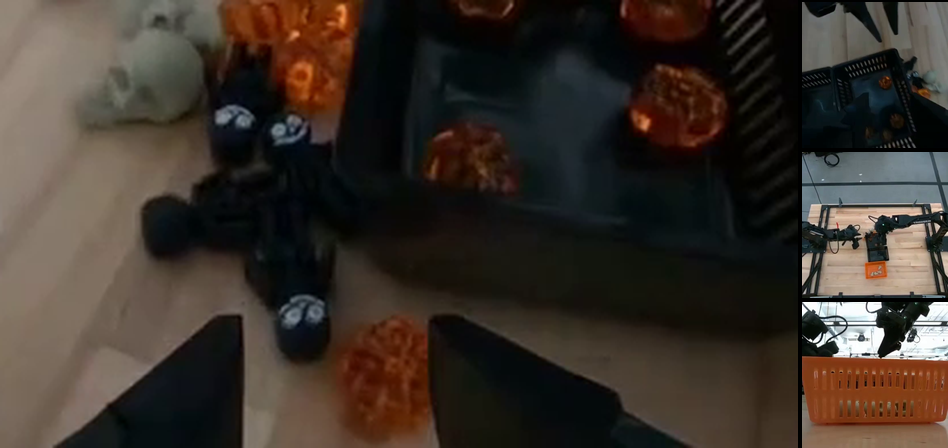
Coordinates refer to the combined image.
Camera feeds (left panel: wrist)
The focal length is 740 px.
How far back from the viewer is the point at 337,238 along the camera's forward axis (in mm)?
175

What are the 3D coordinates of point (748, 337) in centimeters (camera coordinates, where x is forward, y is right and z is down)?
(17.9, 7.7, 2.5)

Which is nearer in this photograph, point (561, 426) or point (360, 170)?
point (561, 426)

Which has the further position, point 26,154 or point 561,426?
point 26,154

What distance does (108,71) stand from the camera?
0.174 metres

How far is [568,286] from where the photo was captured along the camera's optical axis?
0.533ft

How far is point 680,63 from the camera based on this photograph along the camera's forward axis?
8.91 inches

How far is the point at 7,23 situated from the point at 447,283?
14.2 centimetres

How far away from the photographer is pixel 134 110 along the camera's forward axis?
17.8cm

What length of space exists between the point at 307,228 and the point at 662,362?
84 millimetres

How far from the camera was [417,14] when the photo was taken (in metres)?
0.219

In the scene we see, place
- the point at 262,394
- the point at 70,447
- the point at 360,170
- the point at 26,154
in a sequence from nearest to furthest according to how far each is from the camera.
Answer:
the point at 70,447, the point at 360,170, the point at 262,394, the point at 26,154

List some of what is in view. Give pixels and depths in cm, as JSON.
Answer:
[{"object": "small orange pumpkin", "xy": [384, 376], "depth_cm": 15.5}, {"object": "cream skulls", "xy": [131, 49], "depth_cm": 17.5}]

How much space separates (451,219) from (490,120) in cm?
7.1

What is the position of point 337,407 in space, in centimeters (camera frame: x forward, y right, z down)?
(15.4, -1.3, 3.8)

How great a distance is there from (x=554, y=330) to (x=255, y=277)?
0.068 meters

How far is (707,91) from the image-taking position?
21.0cm

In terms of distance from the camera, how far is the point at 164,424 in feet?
0.222
